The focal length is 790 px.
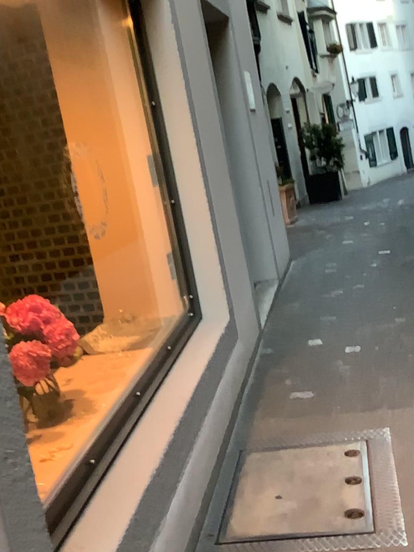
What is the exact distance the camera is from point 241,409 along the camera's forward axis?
3675 millimetres

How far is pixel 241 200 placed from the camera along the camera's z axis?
193 inches

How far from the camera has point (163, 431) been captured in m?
2.66

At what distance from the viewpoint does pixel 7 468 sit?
1.45 m

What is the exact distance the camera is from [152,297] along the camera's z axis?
392 cm

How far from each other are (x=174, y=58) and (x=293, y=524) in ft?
7.27

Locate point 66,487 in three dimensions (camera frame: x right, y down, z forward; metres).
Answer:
(-0.39, 0.58, 2.19)

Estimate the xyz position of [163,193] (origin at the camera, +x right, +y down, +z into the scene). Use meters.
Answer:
(-0.21, -0.41, 3.87)

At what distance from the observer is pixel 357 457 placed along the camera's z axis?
3028 mm

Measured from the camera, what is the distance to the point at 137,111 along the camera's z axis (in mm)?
3777

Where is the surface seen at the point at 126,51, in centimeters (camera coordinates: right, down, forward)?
(-38, -107, 370)

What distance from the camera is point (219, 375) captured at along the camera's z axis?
3.45 m

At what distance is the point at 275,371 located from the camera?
4192 mm
